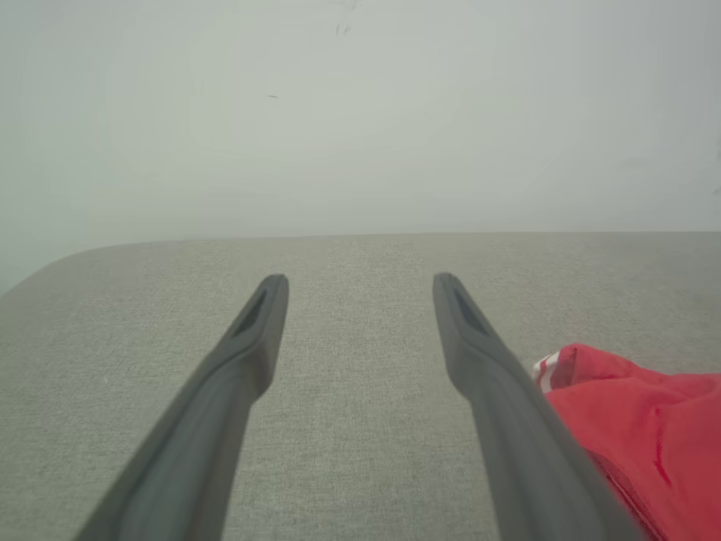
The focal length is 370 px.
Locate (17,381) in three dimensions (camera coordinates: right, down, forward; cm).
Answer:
(-25.5, 8.3, 27.6)

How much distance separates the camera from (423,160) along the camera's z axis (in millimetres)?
615

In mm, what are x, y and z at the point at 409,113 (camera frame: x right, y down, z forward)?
(79, -250, 577)

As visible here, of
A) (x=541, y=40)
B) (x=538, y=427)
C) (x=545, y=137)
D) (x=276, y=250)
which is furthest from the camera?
(x=545, y=137)

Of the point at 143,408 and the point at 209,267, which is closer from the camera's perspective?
the point at 143,408

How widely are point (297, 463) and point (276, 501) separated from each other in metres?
0.022

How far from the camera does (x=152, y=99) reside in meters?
0.555

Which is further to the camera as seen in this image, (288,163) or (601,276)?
(288,163)

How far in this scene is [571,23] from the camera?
1.716 feet

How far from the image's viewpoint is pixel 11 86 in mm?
538

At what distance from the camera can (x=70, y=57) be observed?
522 millimetres

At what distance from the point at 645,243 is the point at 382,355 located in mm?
410

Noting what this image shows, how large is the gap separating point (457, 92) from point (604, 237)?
30.6 cm

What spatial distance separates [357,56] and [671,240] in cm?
51.3

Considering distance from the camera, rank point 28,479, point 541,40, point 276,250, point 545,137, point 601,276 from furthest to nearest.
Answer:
point 545,137, point 541,40, point 276,250, point 601,276, point 28,479

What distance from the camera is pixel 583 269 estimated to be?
0.396m

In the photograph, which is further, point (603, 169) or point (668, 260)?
point (603, 169)

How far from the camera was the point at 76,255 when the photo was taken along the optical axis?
0.472 metres

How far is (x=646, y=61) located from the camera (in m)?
0.552

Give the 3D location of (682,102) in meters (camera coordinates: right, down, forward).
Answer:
(0.554, -0.289, 0.584)

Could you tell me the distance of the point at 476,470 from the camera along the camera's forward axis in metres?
0.212

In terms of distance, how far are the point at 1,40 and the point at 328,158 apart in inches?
19.67

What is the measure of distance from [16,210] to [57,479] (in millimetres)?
640
